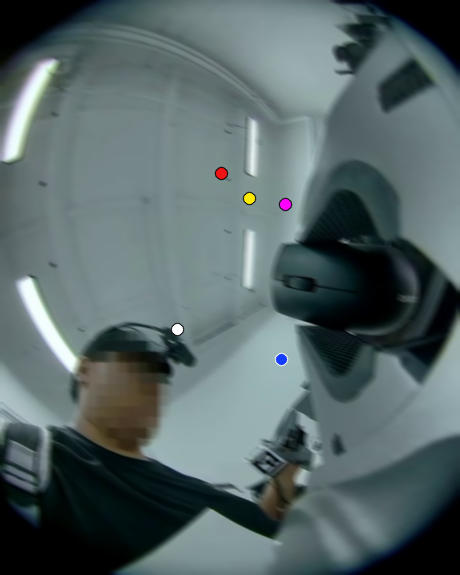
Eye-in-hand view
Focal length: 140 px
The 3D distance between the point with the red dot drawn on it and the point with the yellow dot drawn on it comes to 0.90 m.
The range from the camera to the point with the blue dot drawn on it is 2.49 m.
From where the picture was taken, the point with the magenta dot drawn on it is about 3.07 m away.
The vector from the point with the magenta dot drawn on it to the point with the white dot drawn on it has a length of 3.97 m.
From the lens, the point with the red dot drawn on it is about 2.24 m away.
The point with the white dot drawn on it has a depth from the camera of 2.69 m.
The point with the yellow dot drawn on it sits 2.86 m from the camera.
